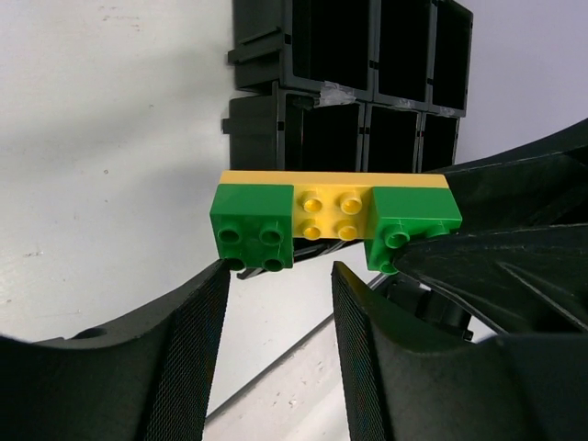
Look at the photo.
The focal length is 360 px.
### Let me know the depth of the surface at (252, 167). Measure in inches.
About 12.8 inches.

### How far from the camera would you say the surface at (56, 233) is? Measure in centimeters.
About 25.9 centimeters.

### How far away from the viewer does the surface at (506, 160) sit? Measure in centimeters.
About 14.9 centimeters.

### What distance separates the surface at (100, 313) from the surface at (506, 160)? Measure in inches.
About 11.9 inches.

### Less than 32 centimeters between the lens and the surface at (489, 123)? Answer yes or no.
No.

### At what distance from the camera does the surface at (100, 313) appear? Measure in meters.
About 0.292 meters.

